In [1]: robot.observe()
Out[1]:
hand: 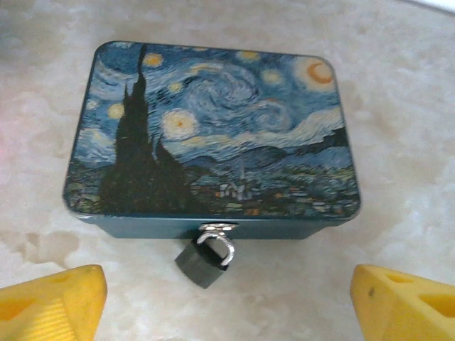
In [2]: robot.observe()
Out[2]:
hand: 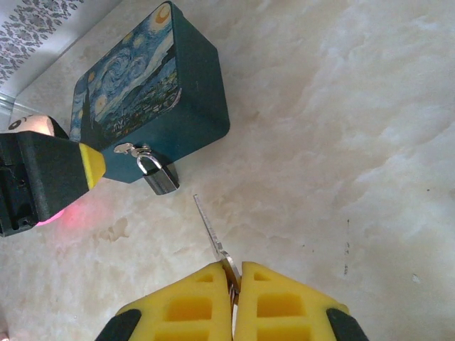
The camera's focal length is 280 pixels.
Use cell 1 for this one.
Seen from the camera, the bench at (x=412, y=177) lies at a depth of 26.9 centimeters.
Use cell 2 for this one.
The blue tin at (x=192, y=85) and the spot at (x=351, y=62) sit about 13.3 centimeters from each other.
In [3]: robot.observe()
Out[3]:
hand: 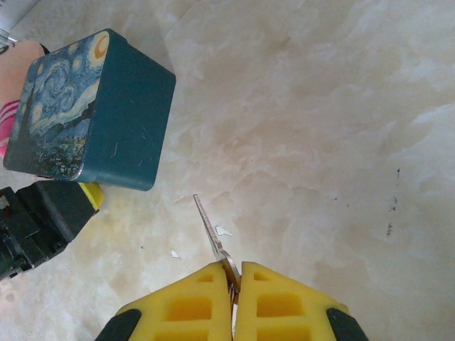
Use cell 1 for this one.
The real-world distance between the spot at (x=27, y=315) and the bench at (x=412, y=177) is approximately 30.7 centimeters.
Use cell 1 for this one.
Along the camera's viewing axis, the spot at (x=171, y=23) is 31.3 centimeters out.
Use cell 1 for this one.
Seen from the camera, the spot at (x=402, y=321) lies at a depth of 7.0 centimeters.
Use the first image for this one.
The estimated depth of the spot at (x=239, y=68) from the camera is 20.0 centimeters.
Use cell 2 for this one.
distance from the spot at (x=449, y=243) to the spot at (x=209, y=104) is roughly 20.3 centimeters
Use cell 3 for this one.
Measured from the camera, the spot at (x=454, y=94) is 14.8 centimeters away.
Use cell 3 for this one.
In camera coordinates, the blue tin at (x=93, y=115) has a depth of 21.6 centimeters.
